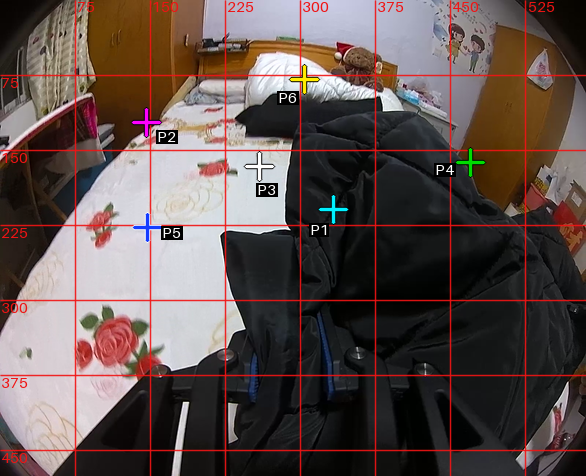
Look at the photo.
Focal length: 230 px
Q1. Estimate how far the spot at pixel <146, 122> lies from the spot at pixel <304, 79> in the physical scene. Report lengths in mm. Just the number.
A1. 967

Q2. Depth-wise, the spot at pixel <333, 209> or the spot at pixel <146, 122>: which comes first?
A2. spot at pixel <333, 209>

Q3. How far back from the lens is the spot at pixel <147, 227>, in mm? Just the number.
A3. 406

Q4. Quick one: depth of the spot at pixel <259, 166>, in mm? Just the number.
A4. 594

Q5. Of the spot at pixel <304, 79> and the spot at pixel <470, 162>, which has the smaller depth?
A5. spot at pixel <304, 79>

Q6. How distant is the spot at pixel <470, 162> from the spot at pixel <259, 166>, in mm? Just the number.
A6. 2206

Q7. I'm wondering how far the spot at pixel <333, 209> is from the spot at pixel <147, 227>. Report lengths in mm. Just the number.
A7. 432

